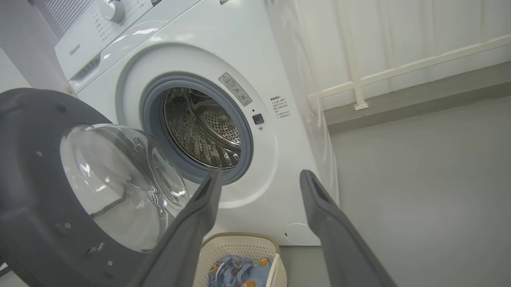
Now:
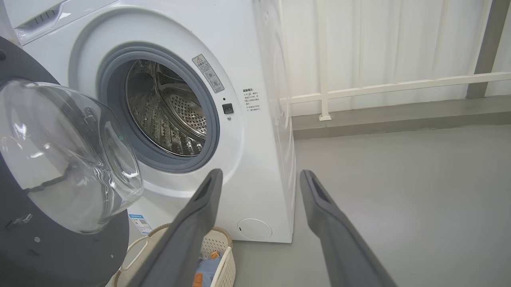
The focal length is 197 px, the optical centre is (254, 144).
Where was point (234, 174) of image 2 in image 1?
[273, 180]
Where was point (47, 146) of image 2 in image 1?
[107, 179]
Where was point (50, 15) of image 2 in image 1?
[94, 63]
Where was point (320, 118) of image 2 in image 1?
[356, 107]
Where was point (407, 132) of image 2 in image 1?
[460, 108]
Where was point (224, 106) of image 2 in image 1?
[254, 117]
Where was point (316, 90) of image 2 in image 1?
[347, 78]
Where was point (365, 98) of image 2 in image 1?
[404, 78]
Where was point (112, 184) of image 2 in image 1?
[165, 203]
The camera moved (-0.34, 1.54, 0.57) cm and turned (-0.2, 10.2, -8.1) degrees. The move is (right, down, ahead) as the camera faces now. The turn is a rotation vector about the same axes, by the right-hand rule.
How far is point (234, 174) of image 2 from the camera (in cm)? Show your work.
Match in image 1: (273, 180)
Lens distortion: small
Without the rotation = (273, 180) rotated by (0.2, -10.2, 8.1) degrees = (233, 179)
Disparity in y = 179 - 174 = 5 px, too small to triangulate
Depth ≈ 48.3 cm
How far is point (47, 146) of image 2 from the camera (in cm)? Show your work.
Match in image 1: (107, 179)
Lens distortion: too large to triangulate
Depth ≈ 24.4 cm
